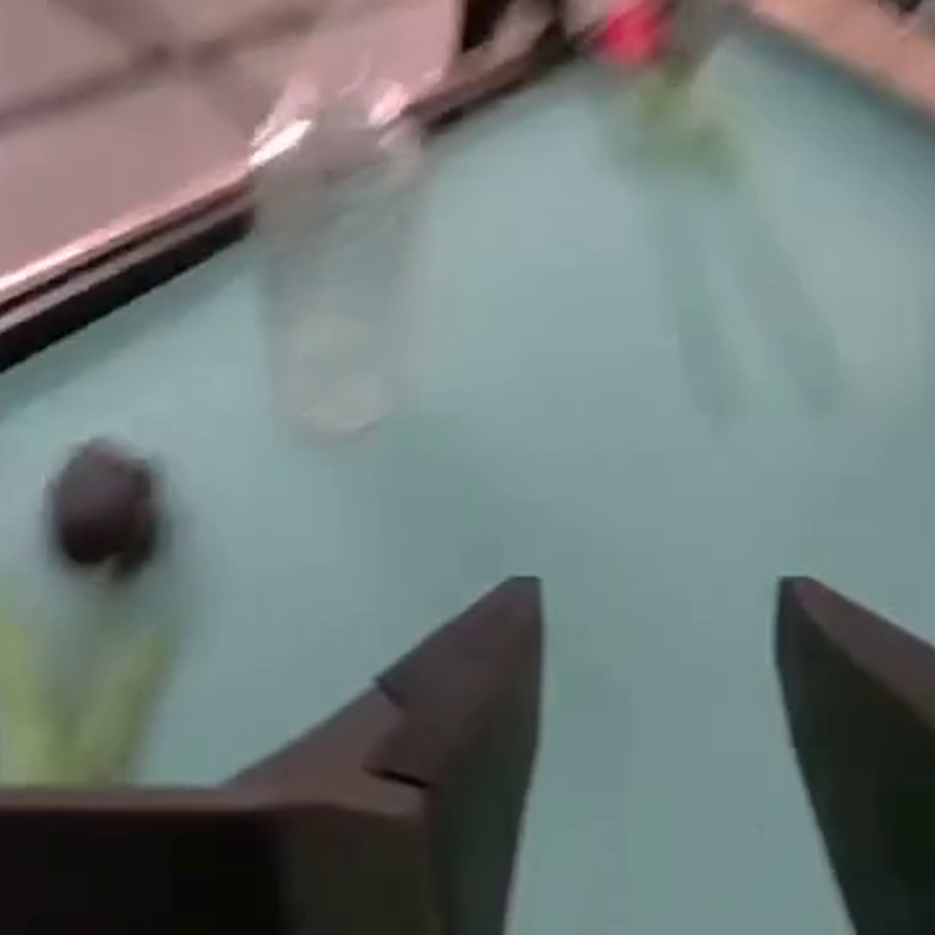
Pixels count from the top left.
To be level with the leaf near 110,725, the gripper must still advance 0.12 m.
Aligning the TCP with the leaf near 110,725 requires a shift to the left.
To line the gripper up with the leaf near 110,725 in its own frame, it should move 0.16 m left and 0.11 m down.
